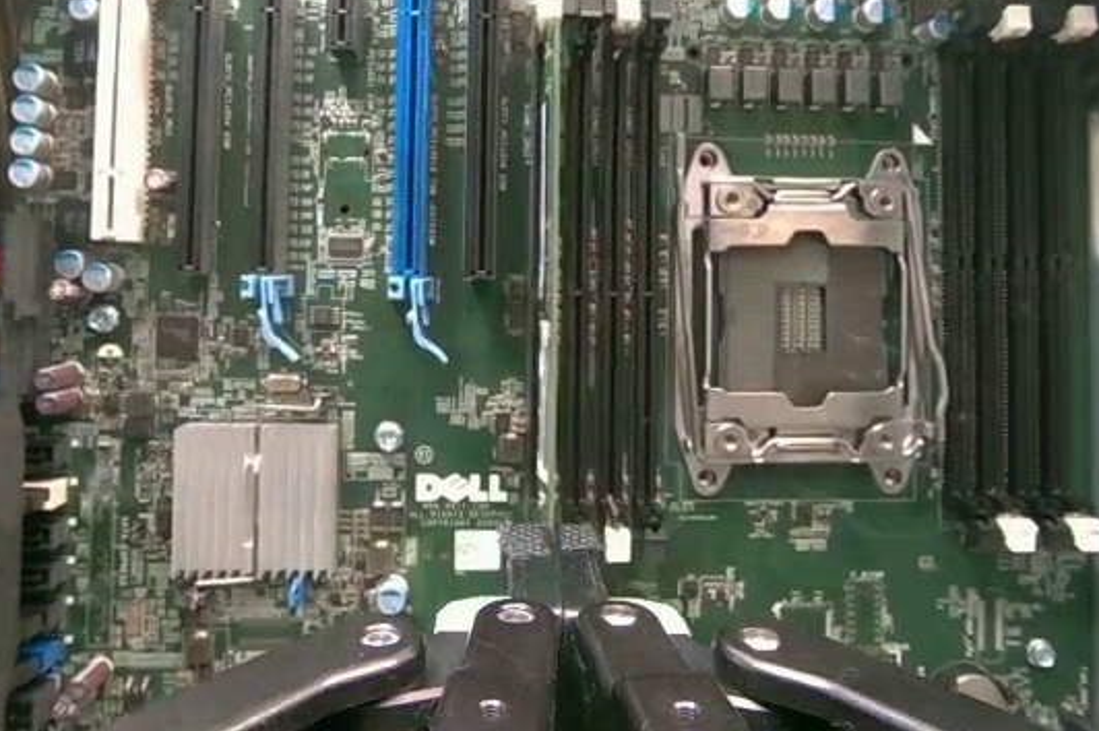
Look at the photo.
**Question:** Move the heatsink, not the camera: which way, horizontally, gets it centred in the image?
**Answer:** right

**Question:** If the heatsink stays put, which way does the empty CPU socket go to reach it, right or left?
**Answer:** left

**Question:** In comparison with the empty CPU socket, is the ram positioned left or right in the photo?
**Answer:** left

